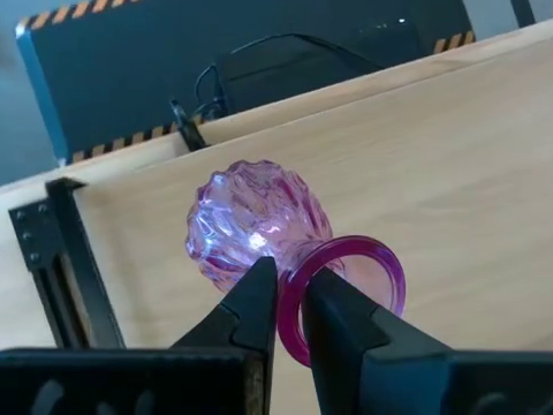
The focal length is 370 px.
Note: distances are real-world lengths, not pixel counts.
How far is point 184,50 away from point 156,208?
1097 mm

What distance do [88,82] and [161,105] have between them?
239 mm

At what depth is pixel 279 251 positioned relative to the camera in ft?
0.395

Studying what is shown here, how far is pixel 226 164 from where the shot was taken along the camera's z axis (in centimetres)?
23.5

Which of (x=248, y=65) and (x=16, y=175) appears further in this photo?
(x=16, y=175)

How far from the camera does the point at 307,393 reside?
239 millimetres

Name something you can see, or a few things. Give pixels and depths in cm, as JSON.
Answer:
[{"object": "pink vase", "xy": [258, 226], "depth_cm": 13.0}]

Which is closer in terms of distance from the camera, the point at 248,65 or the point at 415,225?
the point at 415,225

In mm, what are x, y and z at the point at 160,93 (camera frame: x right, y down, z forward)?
(-366, -358, 1162)

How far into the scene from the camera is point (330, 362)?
2.96 inches

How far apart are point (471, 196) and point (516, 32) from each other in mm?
290

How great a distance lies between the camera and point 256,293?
0.262ft

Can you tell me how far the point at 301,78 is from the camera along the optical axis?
2.496 feet

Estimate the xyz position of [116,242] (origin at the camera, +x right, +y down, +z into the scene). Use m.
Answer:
(-0.097, 0.021, 0.222)

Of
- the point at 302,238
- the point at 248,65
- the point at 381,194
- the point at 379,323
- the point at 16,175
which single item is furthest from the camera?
the point at 16,175

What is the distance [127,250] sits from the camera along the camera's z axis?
223 mm

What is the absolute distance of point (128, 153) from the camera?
35.9cm

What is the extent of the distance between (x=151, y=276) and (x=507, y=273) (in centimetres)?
24.0
